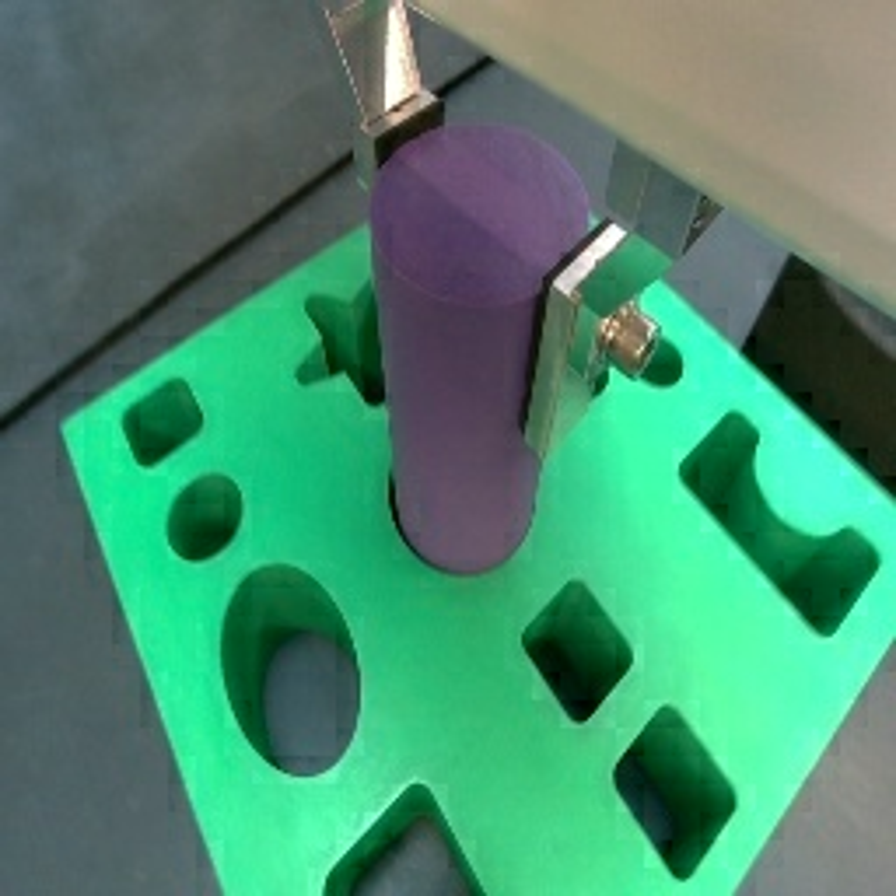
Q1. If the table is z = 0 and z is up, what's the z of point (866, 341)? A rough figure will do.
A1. 55 mm.

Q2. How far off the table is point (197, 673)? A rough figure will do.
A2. 49 mm.

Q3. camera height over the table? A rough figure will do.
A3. 219 mm.

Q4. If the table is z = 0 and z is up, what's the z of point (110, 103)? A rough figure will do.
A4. 61 mm.

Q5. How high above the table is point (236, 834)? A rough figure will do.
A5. 50 mm.

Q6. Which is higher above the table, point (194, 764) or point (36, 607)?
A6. Point (194, 764).

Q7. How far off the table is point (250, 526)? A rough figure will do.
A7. 48 mm.

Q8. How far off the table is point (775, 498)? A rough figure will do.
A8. 49 mm.

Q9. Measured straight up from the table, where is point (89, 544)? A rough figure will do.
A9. 0 mm.

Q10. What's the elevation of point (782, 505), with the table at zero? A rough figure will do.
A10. 49 mm.

